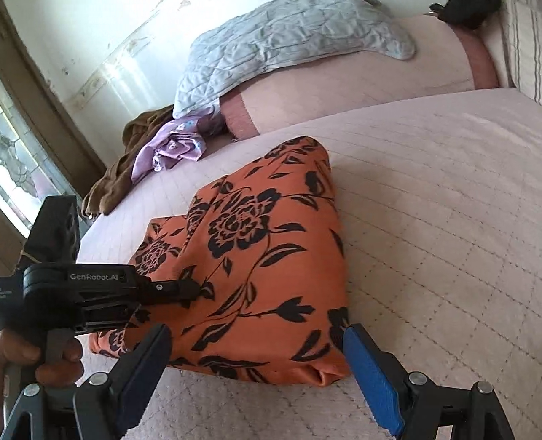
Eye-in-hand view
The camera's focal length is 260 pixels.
(1) How far away does the spot at column 142, row 172 sit from the point where this was shot? [cm] Round it. Use a full sentence.
Solution: In camera coordinates, the spot at column 142, row 172 has a depth of 78 centimeters.
(2) depth from camera for the spot at column 418, row 204
[cm] Round it. Use a full sentence.
Solution: Along the camera's viewing axis, the spot at column 418, row 204 is 27 centimeters out.
(3) State how much farther from the camera the spot at column 362, row 92 is than the spot at column 423, row 235. [cm] Round it. Use a full sentence.
Solution: Compared with the spot at column 423, row 235, the spot at column 362, row 92 is farther from the lens by 33 centimeters.
(4) Need depth of the spot at column 388, row 322 from the camera. [cm] Round it. Use a full sentence.
Solution: From where the picture was taken, the spot at column 388, row 322 is about 18 centimeters away.
